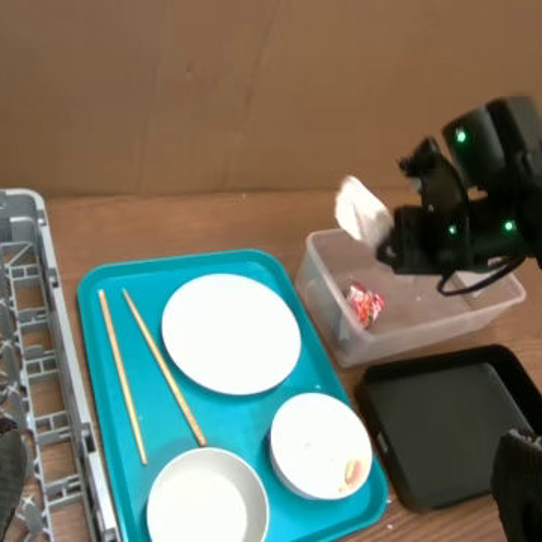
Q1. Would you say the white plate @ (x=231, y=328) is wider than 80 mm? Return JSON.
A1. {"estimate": true}

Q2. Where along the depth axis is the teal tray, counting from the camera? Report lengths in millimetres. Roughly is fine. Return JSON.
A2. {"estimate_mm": 590}

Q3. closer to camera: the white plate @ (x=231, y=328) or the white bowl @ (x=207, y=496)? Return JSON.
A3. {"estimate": "white bowl"}

